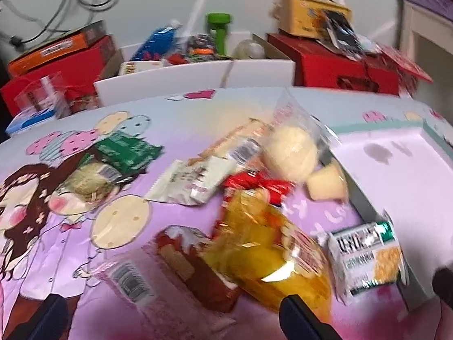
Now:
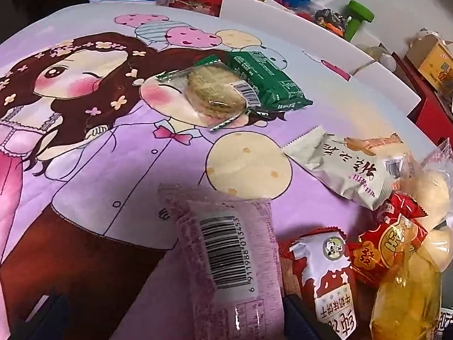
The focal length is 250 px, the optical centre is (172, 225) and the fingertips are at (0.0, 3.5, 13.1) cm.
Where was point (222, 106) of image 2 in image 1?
[93, 192]
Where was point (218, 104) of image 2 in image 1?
[89, 192]
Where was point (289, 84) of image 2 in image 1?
[139, 145]
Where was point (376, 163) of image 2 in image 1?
[209, 163]
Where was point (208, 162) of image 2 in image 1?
[92, 233]
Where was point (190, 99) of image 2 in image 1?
[78, 196]
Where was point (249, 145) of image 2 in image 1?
[117, 208]
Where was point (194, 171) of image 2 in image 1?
[85, 242]
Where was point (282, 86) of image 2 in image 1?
[132, 151]
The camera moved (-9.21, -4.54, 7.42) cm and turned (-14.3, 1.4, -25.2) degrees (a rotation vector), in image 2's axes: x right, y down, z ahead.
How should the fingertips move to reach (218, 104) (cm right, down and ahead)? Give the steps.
In image 1: (89, 192)
Lens distortion: too large to triangulate
Depth by eye: about 16.4 cm
Right of the camera: about 3.3 cm
Down from the camera: about -8.8 cm
Offset = (right, down, depth) - fingertips = (3.3, -8.8, 16.4) - (0.0, 3.5, 13.1) = (3.3, -12.3, 3.3) cm
Between the fingers? no
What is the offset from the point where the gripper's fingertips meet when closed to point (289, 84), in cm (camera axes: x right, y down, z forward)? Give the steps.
In image 1: (139, 145)
Lens distortion: too large to triangulate
Depth by eye: about 18.2 cm
Right of the camera: about 10.6 cm
Down from the camera: about -12.8 cm
Offset = (right, down, depth) - fingertips = (10.6, -12.8, 18.2) - (0.0, 3.5, 13.1) = (10.6, -16.3, 5.1) cm
Between the fingers? no
